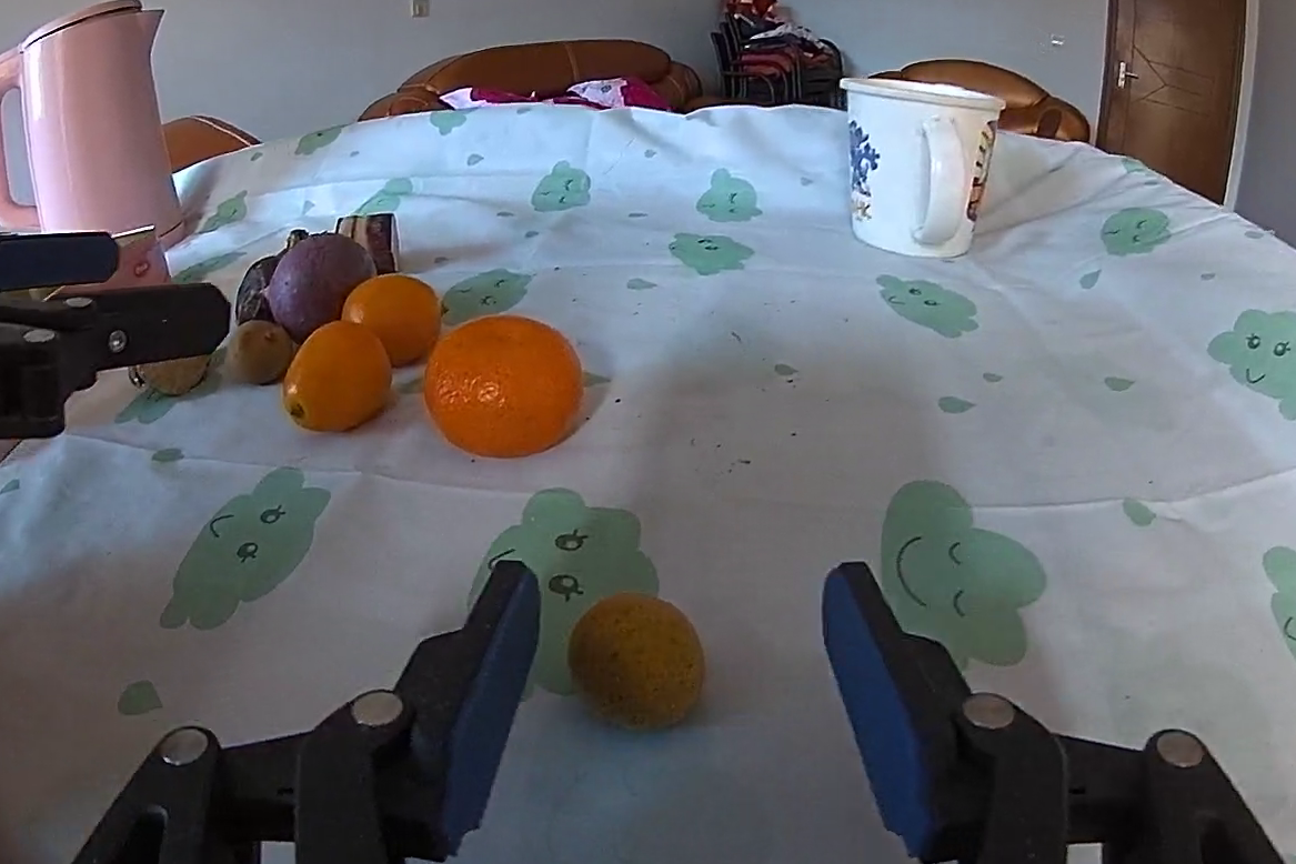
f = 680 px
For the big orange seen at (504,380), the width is 4.7cm.
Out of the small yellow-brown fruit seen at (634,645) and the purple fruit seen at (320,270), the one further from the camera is the purple fruit.
